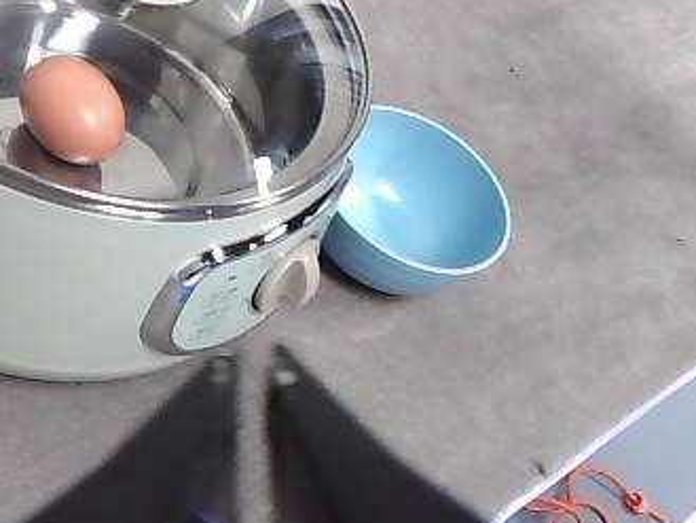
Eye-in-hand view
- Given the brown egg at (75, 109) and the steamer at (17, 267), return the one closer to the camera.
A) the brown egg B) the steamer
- B
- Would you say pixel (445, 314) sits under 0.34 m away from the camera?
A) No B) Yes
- A
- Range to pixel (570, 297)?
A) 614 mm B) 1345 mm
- A
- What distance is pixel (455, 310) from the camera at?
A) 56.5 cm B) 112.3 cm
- A
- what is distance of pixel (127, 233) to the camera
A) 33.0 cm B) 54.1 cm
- A
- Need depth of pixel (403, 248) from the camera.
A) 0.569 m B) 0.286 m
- A
